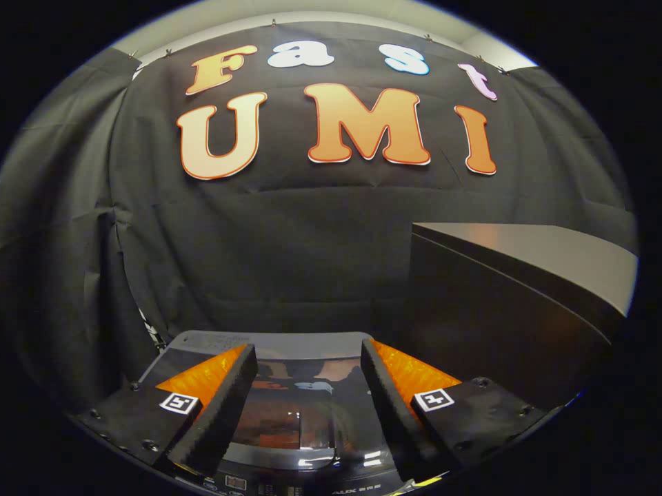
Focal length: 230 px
- pixel column 414, row 116 range from camera: 23.9 in
- dist pixel column 376, row 142 to pixel column 237, row 163: 16.9 in
- nearest pick (pixel column 413, row 393, pixel column 237, row 163): Pixel column 413, row 393
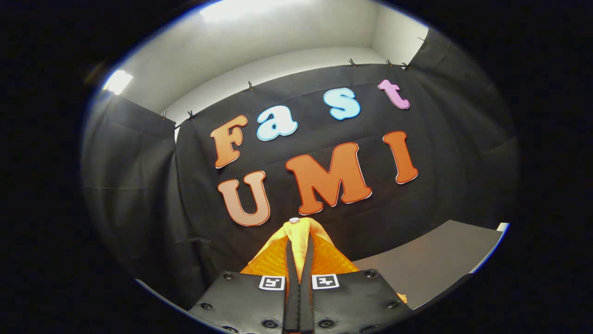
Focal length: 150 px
- pixel column 179, row 204 range from camera: 33.8 in
- dist pixel column 392, row 116 to pixel column 213, row 188: 52.7 in
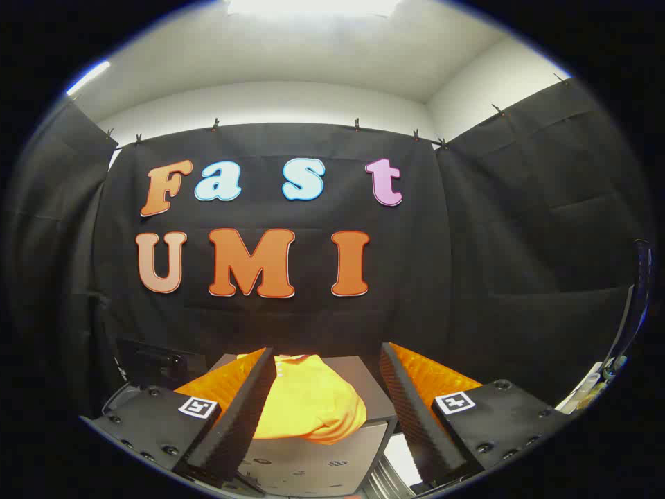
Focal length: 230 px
- the yellow garment @ column 312, row 405 range from camera: 13.4 in
- dist pixel column 318, row 136 to the dark box-like stand @ column 374, row 409: 59.0 in
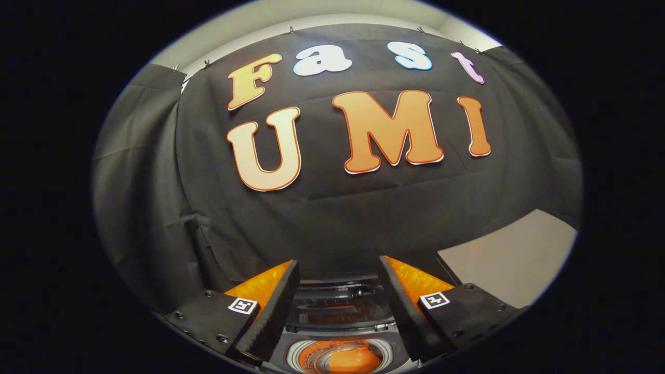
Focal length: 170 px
- pixel column 396, row 158 range from camera: 22.4 in
- dist pixel column 436, row 176 to pixel column 214, row 194: 37.7 in
